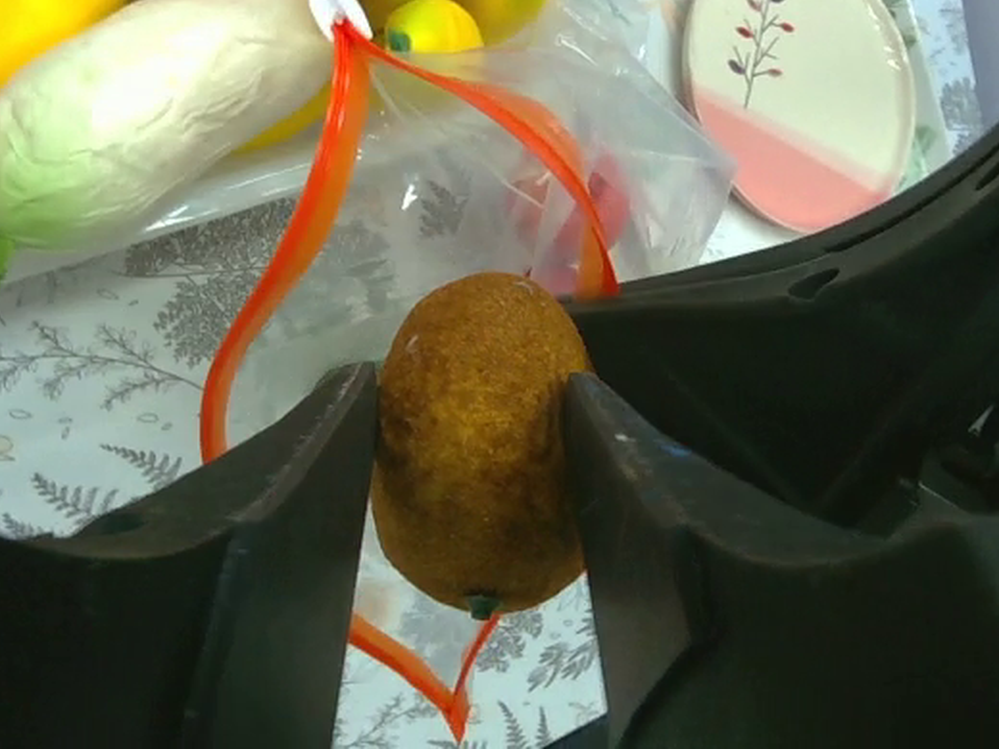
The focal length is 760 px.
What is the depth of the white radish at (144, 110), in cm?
20.9
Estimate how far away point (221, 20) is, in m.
0.224
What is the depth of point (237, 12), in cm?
22.7
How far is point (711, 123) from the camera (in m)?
0.479
